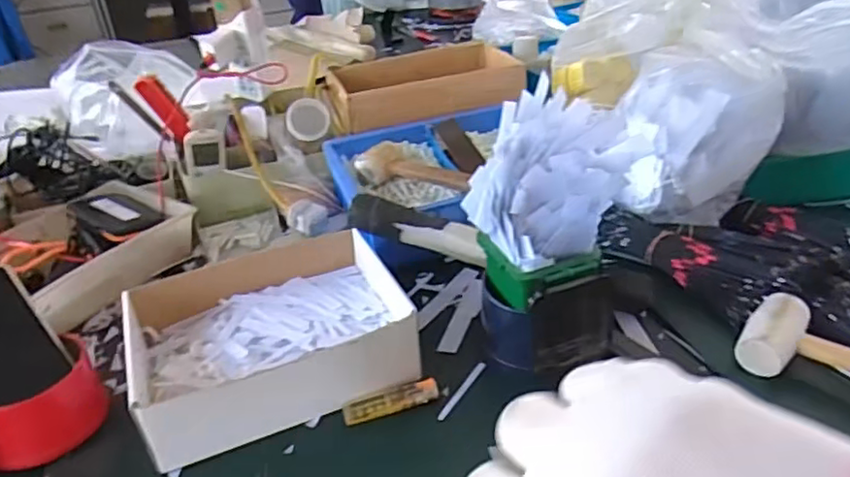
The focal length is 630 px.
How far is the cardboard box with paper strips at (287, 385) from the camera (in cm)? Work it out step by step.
Edge pixels: (128, 406), (412, 303)
True size ≈ 29.0 cm
Apparent size = √((412 - 128)² + (406 - 303)²) = 302 px
Distance = focal length × true size / apparent size = 630 × 29.0 / 302 = 60.5 cm
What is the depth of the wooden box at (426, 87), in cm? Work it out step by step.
Edge pixels: (332, 103), (524, 65)
True size ≈ 29.4 cm
Apparent size = √((524 - 332)² + (103 - 65)²) = 196 px
Distance = focal length × true size / apparent size = 630 × 29.4 / 196 = 94.5 cm
